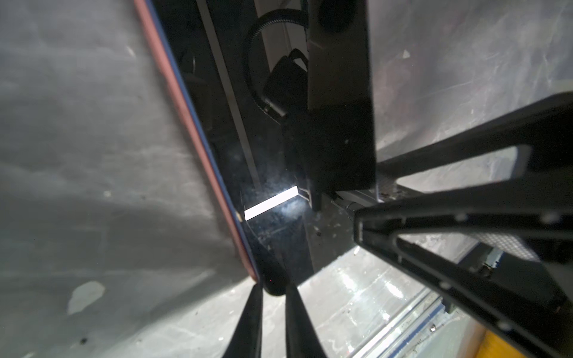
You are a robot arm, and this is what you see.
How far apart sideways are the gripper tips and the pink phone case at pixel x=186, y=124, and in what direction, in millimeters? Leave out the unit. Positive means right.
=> -29
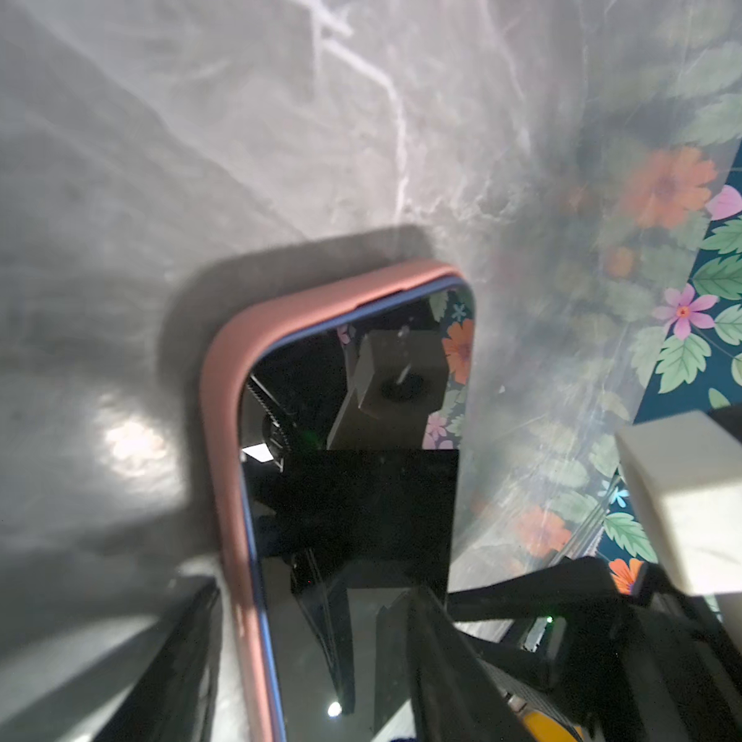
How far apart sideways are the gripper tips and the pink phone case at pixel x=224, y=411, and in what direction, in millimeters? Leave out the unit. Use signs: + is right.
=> -15
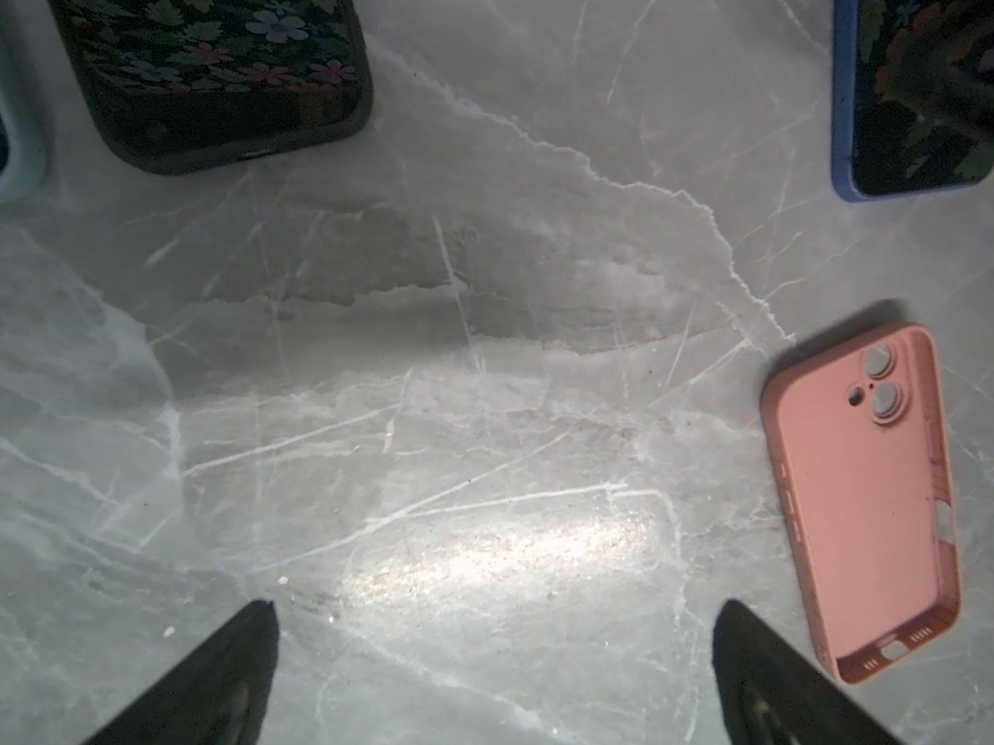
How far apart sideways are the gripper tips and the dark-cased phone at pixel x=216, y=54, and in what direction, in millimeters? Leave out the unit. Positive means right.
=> -75
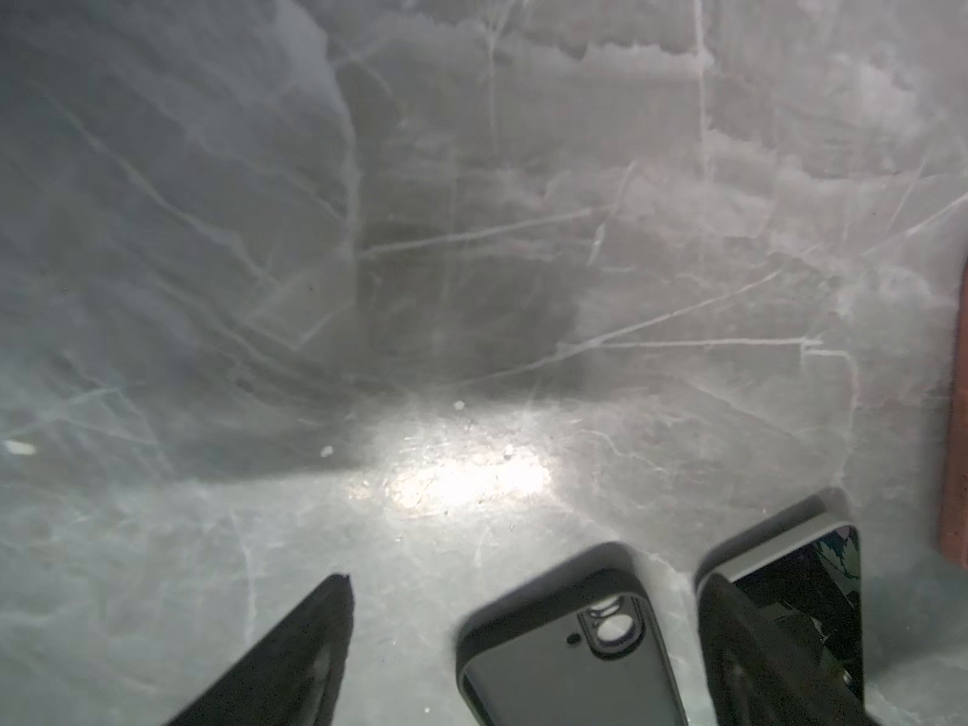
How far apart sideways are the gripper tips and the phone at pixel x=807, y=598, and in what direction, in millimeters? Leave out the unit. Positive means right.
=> +119
